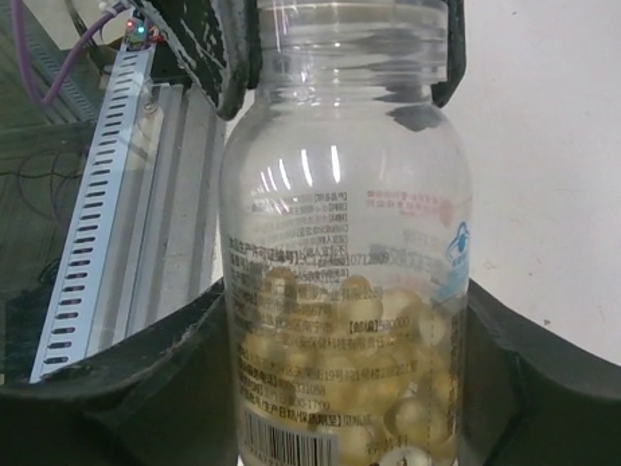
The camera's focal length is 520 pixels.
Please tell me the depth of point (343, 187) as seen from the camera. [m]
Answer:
0.086 metres
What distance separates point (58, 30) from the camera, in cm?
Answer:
94.1 centimetres
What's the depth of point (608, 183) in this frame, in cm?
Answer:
37.3 centimetres
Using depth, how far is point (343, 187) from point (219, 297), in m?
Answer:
0.046 metres
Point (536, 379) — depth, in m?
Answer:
0.072 metres
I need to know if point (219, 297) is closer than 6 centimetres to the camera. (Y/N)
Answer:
N
